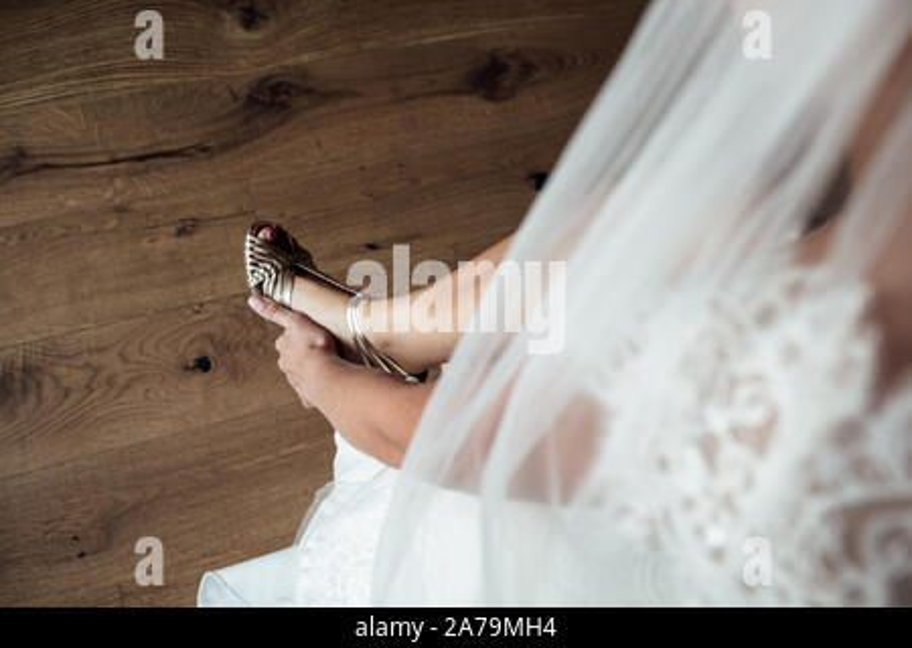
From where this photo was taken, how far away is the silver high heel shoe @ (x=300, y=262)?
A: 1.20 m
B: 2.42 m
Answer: A
